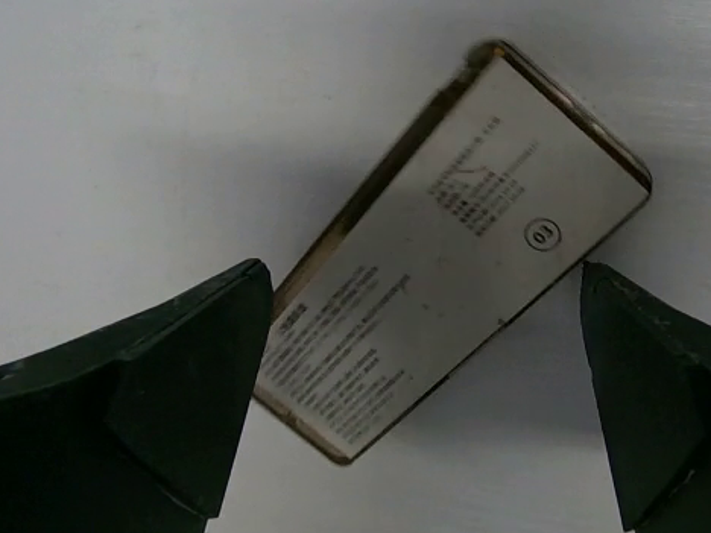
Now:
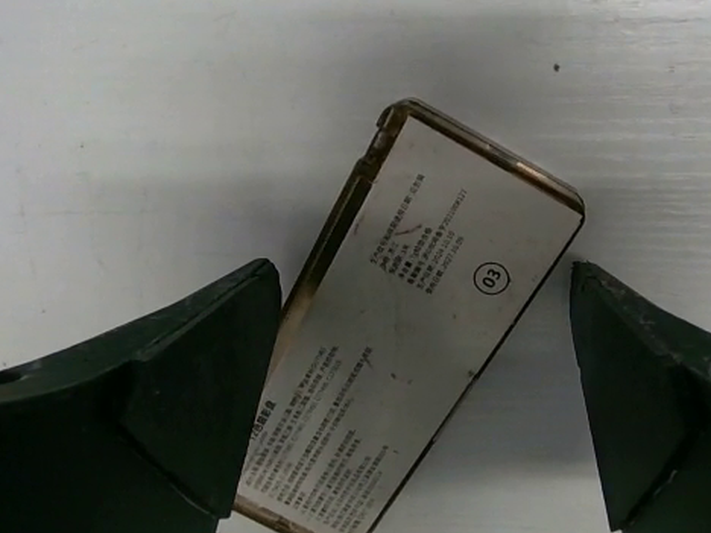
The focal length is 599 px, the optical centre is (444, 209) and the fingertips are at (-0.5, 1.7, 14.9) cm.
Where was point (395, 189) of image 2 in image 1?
[468, 126]
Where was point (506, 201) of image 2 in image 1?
[575, 161]
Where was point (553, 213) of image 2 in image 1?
[619, 183]
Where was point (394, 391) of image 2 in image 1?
[423, 320]
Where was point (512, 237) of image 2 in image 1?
[573, 198]
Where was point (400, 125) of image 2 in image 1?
[486, 63]
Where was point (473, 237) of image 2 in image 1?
[534, 190]
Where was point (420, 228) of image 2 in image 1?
[484, 170]
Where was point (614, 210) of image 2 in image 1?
[681, 185]
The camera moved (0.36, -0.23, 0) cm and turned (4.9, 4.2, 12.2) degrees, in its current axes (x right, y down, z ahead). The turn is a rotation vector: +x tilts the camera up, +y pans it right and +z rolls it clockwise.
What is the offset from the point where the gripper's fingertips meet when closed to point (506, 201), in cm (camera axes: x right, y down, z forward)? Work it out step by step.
In image 1: (575, 161)
Lens distortion: small
Corrected for the turn = (575, 161) rotated by (-4.9, -4.2, -12.2) degrees = (522, 191)
Shift in x = 522 - 506 = 16 px
Pixels from centre = 522 - 444 = 78 px
Depth = (focal length × move right - pixels from centre × move ahead) / shift = (599 × 0.36 - 78 × 0) / 16 = (215.64 - 0) / 16 = 215.64 / 16 = 13.5 cm
Right of the camera = (x - centre x) × depth / focal length = (506 - 444) × 13.5 / 599 = 1.4 cm
Down from the camera = (y - centre y) × depth / focal length = (201 - 209) × 13.5 / 599 = -0.2 cm
Offset = (right, down, depth) - fingertips = (1.4, -0.2, 13.5) - (-0.5, 1.7, 14.9) = (1.9, -1.9, -1.4) cm
Between the fingers? no
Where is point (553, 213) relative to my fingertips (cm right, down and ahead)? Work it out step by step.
In image 1: (619, 183)
Lens distortion: small
Corrected for the turn = (619, 183) rotated by (-4.9, -4.2, -12.2) degrees = (568, 203)
Shift in x = 568 - 553 = 15 px
Pixels from centre = 568 - 444 = 124 px
Depth = (focal length × move right - pixels from centre × move ahead) / shift = (599 × 0.36 - 124 × 0) / 15 = (215.64 - 0) / 15 = 215.64 / 15 = 14.4 cm
Right of the camera = (x - centre x) × depth / focal length = (553 - 444) × 14.4 / 599 = 2.6 cm
Down from the camera = (y - centre y) × depth / focal length = (213 - 209) × 14.4 / 599 = 0.1 cm
Offset = (right, down, depth) - fingertips = (2.6, 0.1, 14.4) - (-0.5, 1.7, 14.9) = (3.1, -1.6, -0.5) cm
Between the fingers? maybe
